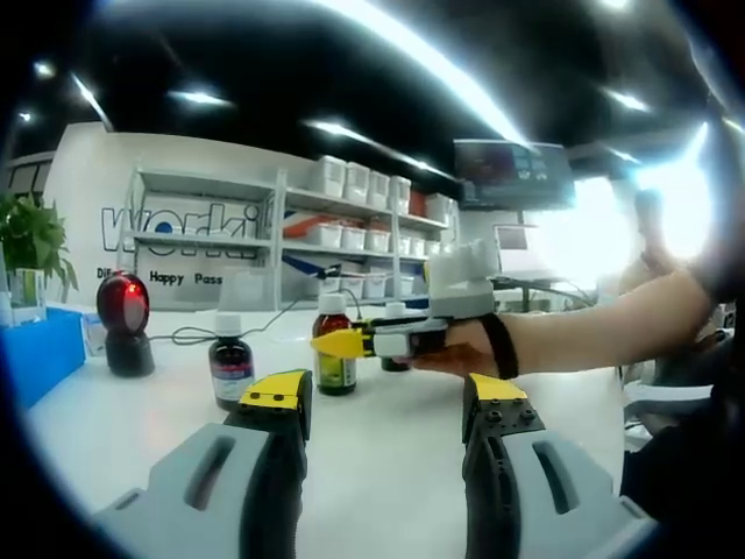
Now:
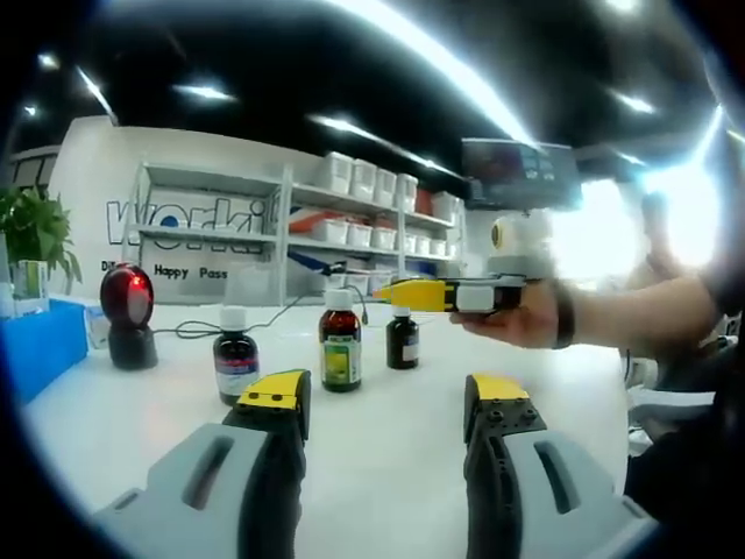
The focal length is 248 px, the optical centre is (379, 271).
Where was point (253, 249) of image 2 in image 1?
[247, 254]
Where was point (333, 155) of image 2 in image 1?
[326, 159]
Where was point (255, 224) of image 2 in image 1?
[249, 229]
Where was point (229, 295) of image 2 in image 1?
[224, 300]
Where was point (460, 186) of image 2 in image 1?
[453, 188]
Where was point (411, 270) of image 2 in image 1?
[406, 272]
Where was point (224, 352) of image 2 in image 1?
[219, 357]
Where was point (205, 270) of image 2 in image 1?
[200, 276]
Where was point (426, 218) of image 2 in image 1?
[420, 220]
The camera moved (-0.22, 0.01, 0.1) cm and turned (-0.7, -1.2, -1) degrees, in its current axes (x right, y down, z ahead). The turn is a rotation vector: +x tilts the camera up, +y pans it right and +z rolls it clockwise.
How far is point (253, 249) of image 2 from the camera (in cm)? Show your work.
Same point in image 1: (247, 254)
Lens distortion: too large to triangulate
Estimated depth ≈ 242.1 cm
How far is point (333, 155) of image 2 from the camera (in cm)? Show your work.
Same point in image 1: (326, 159)
Lens distortion: too large to triangulate
Estimated depth ≈ 258.9 cm
